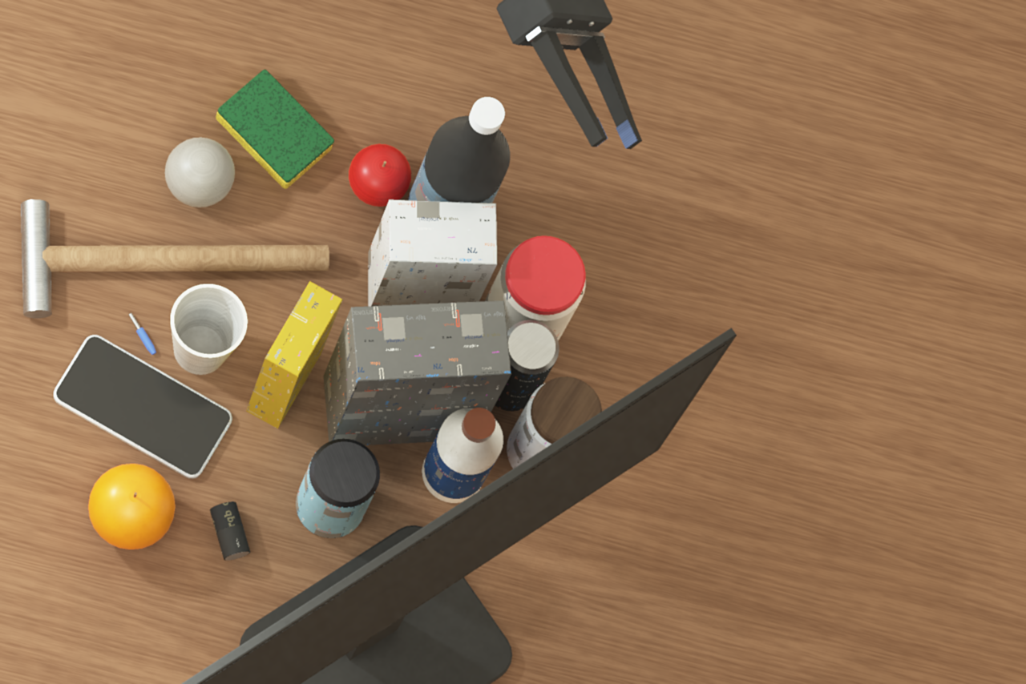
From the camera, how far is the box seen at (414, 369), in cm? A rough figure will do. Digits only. 422
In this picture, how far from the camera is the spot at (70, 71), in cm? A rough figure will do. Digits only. 450
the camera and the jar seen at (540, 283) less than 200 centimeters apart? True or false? false
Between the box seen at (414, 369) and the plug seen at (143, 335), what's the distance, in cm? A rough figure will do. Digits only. 33
